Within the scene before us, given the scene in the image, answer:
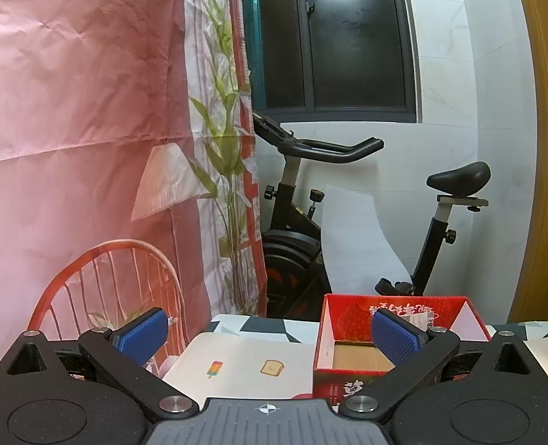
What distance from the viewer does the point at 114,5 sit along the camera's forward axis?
1.204 feet

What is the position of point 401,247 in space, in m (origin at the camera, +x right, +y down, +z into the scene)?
(0.583, 0.110, 1.357)

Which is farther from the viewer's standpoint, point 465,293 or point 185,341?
point 465,293

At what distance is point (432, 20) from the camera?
1065mm

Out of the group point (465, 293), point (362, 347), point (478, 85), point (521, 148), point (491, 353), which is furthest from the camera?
point (465, 293)

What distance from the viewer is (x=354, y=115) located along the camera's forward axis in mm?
1378

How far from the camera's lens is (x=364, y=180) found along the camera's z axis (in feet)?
4.42

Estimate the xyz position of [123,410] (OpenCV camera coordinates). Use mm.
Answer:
(-31, 39, 52)

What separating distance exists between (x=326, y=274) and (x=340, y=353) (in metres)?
0.55

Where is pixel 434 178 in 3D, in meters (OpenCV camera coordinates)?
(0.568, -0.159, 1.010)

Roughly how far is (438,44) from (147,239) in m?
1.38

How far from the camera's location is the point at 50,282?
0.31 meters

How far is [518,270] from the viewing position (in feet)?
2.56

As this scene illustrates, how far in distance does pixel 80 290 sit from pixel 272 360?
0.41 m

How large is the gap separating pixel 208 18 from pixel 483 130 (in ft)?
3.72

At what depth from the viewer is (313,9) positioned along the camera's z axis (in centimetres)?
133.2

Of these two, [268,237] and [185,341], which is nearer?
[185,341]

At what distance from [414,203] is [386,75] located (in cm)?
62.6

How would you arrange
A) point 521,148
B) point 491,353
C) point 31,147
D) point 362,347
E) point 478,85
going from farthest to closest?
point 478,85
point 521,148
point 362,347
point 31,147
point 491,353

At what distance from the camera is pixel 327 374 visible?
40.7 centimetres

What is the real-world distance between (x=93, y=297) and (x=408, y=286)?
916 mm

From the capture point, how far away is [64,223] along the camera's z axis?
1.106 ft

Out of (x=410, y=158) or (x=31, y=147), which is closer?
(x=31, y=147)
